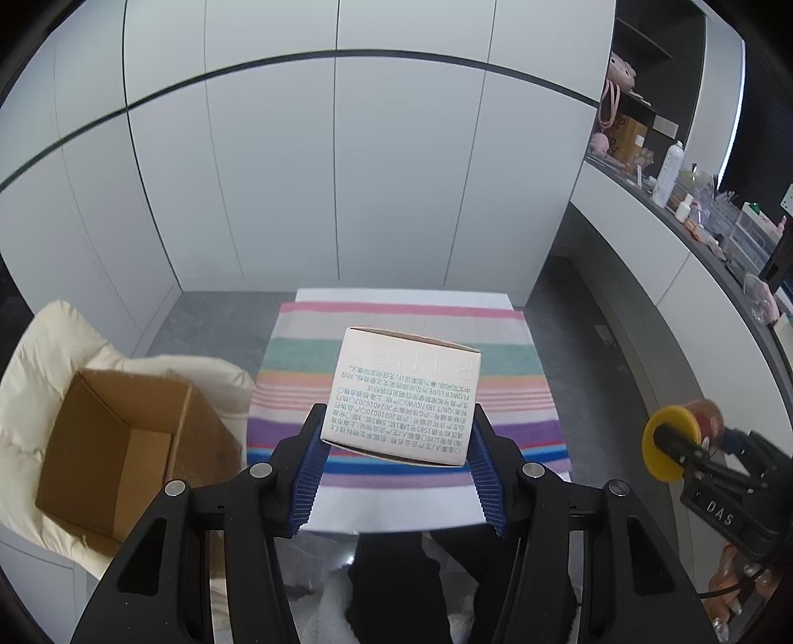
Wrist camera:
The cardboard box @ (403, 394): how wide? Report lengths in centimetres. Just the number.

4.7

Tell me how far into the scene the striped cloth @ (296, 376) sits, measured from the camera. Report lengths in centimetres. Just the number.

56.3

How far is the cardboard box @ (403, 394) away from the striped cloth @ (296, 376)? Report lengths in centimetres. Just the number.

50.9

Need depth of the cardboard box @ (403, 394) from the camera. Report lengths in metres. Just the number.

0.096

